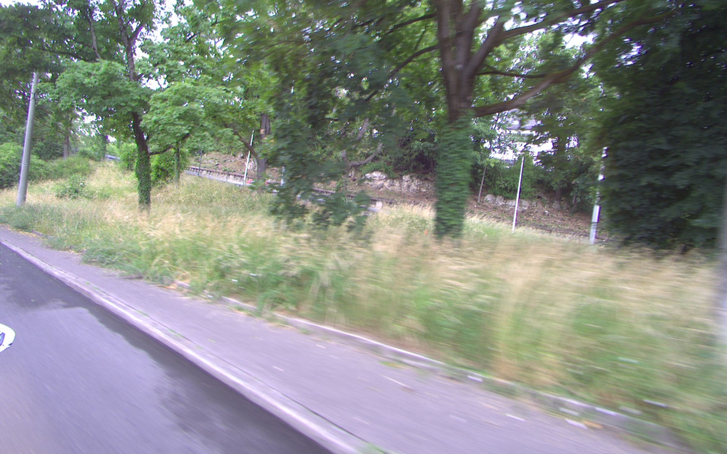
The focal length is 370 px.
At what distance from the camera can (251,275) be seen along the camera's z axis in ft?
19.3

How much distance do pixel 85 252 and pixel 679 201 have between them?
1680cm

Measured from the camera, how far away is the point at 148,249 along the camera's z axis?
317 inches

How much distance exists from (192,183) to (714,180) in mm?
31052

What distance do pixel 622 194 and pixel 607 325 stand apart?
35.1ft

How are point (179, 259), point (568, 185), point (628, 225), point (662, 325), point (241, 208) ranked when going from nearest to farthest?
1. point (662, 325)
2. point (179, 259)
3. point (628, 225)
4. point (241, 208)
5. point (568, 185)

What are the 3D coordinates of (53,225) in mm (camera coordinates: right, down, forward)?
(-11143, -391, 13345)

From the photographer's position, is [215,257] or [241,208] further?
[241,208]

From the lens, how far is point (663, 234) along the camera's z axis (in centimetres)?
1208

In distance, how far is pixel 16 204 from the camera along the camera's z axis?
836 inches

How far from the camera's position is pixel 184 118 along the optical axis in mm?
12411

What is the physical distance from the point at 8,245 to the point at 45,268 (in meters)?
4.85

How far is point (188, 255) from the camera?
25.4 feet

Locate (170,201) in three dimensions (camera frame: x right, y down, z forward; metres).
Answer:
(-14.49, -2.59, 27.78)

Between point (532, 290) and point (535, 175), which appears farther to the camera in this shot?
point (535, 175)

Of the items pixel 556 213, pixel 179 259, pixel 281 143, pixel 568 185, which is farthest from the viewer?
pixel 568 185

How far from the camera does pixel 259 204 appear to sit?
1069 inches

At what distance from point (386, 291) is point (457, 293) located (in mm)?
936

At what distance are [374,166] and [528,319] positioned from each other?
134 feet

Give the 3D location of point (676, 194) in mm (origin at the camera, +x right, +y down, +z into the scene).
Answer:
(9704, -1274, 11645)

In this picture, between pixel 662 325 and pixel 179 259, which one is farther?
pixel 179 259

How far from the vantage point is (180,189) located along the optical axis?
98.0ft

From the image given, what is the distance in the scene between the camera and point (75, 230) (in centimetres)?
1163
